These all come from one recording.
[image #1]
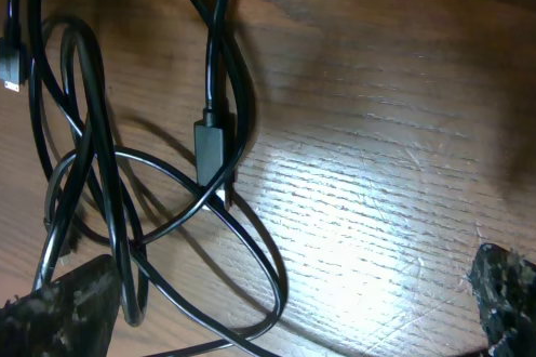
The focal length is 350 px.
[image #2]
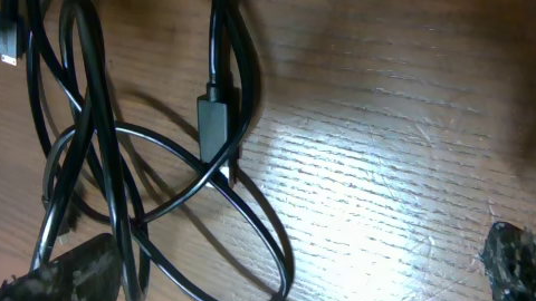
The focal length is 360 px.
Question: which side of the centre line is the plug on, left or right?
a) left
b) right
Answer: a

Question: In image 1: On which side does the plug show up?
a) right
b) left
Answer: b

